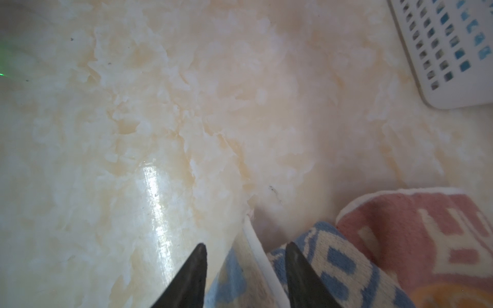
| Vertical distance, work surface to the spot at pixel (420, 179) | 0 millimetres |
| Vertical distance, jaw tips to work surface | 58 millimetres |
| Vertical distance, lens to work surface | 161 millimetres |
